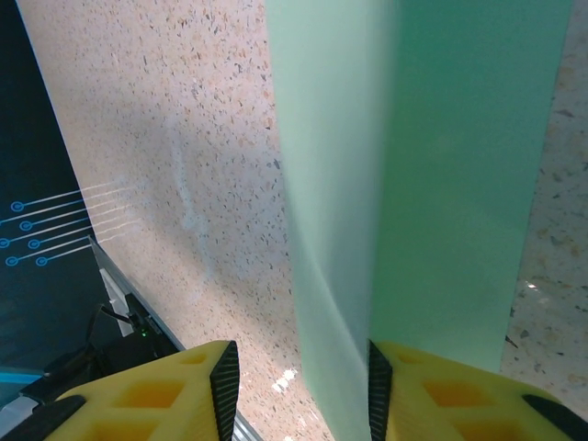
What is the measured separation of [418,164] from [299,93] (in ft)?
0.180

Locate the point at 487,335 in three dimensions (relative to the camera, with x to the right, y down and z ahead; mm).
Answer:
(59, 34, 110)

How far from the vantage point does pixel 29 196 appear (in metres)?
0.606

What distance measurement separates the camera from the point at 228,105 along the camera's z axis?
175 millimetres

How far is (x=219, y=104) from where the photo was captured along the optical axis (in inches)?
7.11

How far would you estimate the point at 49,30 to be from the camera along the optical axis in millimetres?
395

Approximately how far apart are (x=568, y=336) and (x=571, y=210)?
3.4 centimetres

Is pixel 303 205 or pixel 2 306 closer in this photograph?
pixel 303 205

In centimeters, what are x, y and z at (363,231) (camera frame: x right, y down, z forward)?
(2.5, 0.3, 13.4)

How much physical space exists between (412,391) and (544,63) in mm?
73

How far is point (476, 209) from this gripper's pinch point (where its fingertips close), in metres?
0.062

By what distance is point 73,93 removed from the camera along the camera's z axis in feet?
1.339

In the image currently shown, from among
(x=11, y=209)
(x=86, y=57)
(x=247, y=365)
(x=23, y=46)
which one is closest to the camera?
(x=247, y=365)

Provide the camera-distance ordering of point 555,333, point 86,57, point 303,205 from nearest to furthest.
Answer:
point 555,333, point 303,205, point 86,57

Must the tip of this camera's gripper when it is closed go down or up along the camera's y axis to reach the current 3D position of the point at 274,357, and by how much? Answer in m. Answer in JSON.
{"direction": "down", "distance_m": 0.052}

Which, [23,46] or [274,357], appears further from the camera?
[23,46]

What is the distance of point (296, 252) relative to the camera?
0.568 ft

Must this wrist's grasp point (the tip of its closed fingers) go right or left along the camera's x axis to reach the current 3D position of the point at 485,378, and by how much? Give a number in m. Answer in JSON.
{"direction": "right", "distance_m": 0.035}

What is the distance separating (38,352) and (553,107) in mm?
868

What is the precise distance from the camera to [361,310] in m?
0.151

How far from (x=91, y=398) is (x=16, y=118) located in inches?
26.58

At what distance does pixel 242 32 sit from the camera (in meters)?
0.149

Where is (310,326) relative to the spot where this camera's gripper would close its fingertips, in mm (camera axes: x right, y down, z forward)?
(6, 19, 94)

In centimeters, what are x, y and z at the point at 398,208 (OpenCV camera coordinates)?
(3.4, -0.5, 11.8)

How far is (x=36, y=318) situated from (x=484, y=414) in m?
0.814

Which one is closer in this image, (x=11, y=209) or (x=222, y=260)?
(x=222, y=260)

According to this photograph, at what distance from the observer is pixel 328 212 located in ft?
0.480
